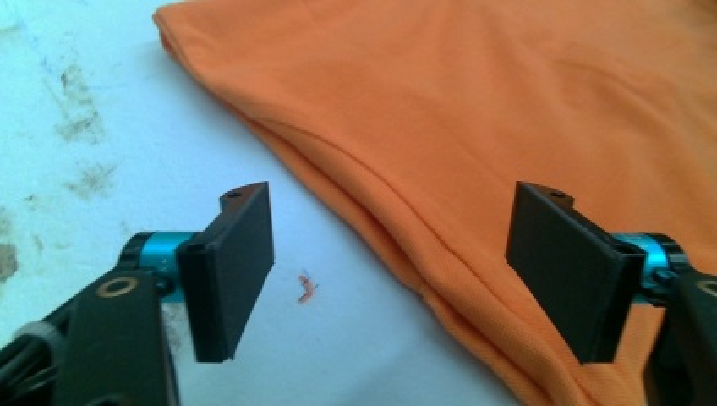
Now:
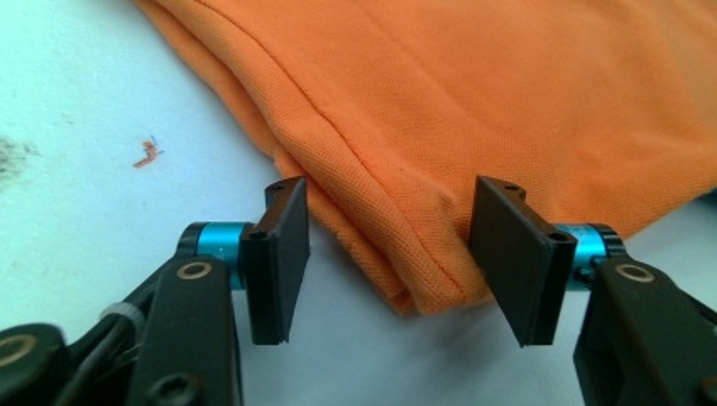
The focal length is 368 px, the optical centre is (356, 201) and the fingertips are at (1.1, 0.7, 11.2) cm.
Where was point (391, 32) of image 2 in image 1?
[483, 159]
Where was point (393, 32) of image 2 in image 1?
[484, 159]
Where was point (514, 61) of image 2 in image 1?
[586, 184]
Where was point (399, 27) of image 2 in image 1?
[487, 153]
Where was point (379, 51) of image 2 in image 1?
[478, 179]
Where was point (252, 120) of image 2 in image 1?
[395, 258]
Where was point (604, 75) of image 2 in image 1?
[654, 191]
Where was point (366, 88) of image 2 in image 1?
[475, 217]
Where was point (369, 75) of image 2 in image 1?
[475, 203]
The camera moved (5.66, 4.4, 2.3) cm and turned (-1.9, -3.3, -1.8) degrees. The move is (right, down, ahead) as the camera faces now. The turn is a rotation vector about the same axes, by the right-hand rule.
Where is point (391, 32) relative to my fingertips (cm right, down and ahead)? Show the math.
Same point in image 1: (483, 159)
Lens distortion: small
Without the rotation = (483, 159) rotated by (1.9, 3.3, 1.8) degrees = (509, 150)
Shift in x = 509 - 391 = 118 px
Pixels from centre = 509 - 356 = 153 px
Depth = (focal length · move right - pixels from centre · move ahead) / shift = (368 · 5.66 - 153 · 2.3) / 118 = (2082.88 - 351.9) / 118 = 1730.98 / 118 = 14.7 cm
Right of the camera = (x - centre x) · depth / focal length = (391 - 356) · 14.7 / 368 = 1.4 cm
Down from the camera = (y - centre y) · depth / focal length = (32 - 201) · 14.7 / 368 = -6.8 cm
From the fingertips = (right, down, depth) - fingertips = (1.4, -6.8, 14.7) - (1.1, 0.7, 11.2) = (0.3, -7.5, 3.5) cm
Would closing now pinch that exact spot? no
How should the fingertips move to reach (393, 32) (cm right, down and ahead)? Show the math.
Same point in image 1: (484, 159)
Lens distortion: small
Without the rotation = (484, 159) rotated by (1.9, 3.3, 1.8) degrees = (510, 150)
Shift in y = 150 - 32 = 118 px
Pixels from centre = 150 - 201 = -51 px
Depth = (focal length · move down - pixels from centre · move ahead) / shift = (368 · 4.4 - (-51) · 2.3) / 118 = (1619.2 - (-117.3)) / 118 = 1736.5 / 118 = 14.7 cm
Right of the camera = (x - centre x) · depth / focal length = (393 - 356) · 14.7 / 368 = 1.5 cm
Down from the camera = (y - centre y) · depth / focal length = (32 - 201) · 14.7 / 368 = -6.8 cm
From the fingertips = (right, down, depth) - fingertips = (1.5, -6.8, 14.7) - (1.1, 0.7, 11.2) = (0.4, -7.5, 3.5) cm
Would closing now pinch that exact spot? no
